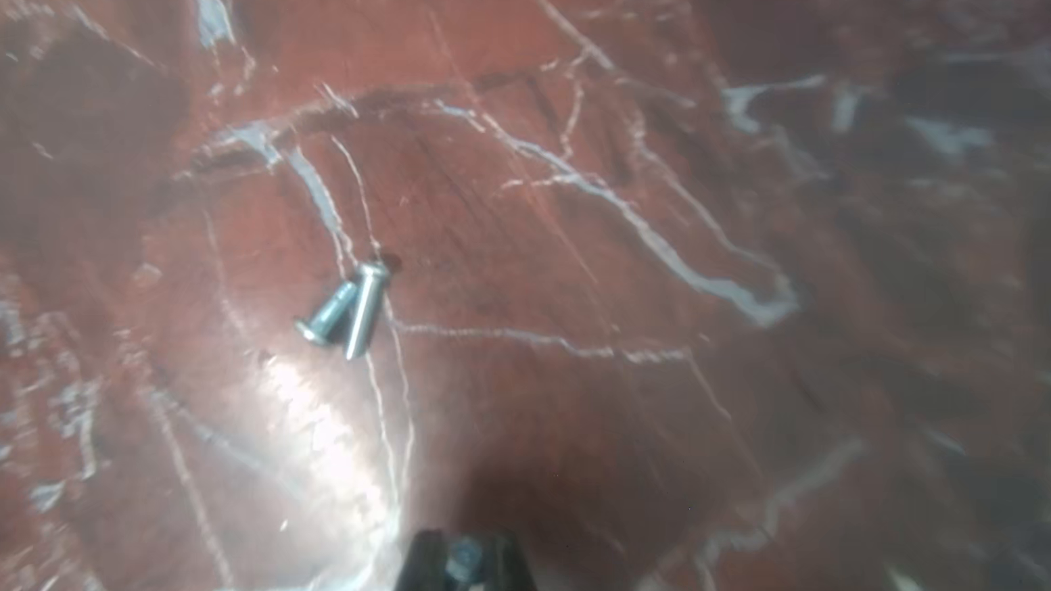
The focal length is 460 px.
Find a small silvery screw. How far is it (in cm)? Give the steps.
Location: (316, 331)
Edges: (304, 337), (354, 298)
Apparent size = √((354 − 304)² + (337 − 298)²) = 63 px
Physical size ≈ 1.5 cm
Depth = focal length × physical size / apparent size = 460 × 1.5 / 63 = 11.0 cm
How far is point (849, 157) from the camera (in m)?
0.101
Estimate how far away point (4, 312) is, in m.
0.122
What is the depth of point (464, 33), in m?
0.110
